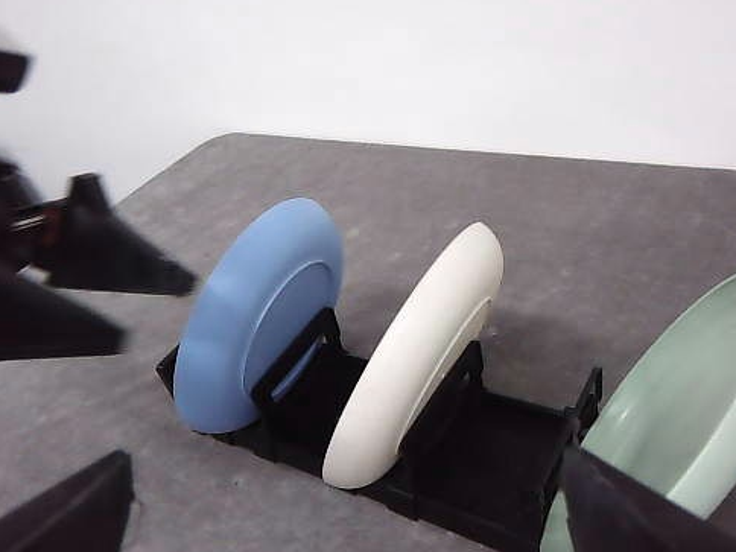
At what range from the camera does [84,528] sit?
0.324 feet

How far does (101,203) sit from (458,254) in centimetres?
18.7

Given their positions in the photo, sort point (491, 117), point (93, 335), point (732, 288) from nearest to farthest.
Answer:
point (93, 335), point (732, 288), point (491, 117)

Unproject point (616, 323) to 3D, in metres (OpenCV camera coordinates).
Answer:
(0.205, 0.039, 0.575)

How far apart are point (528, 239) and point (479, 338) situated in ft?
0.479

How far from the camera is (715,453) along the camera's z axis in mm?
282

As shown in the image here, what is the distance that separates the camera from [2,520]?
93 millimetres

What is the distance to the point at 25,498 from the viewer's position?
0.579 meters

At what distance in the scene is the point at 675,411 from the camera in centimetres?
42.9

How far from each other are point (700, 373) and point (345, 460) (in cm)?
22.0

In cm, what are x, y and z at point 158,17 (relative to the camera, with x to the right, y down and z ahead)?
(-31.5, -38.9, 105.1)

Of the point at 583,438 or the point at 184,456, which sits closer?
the point at 583,438

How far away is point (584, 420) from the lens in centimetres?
45.0

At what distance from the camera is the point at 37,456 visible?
0.617 m

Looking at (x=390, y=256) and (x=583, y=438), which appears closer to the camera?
(x=583, y=438)

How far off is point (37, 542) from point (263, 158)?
958mm

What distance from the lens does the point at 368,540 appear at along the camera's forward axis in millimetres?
466

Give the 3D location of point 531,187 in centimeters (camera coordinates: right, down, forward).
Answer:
(18.0, -9.7, 77.0)

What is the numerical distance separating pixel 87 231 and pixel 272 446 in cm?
25.7

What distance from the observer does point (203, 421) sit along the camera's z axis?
0.489 m

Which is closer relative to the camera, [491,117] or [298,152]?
[491,117]

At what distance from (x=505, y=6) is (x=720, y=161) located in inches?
10.62

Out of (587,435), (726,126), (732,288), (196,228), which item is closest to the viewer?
(732,288)
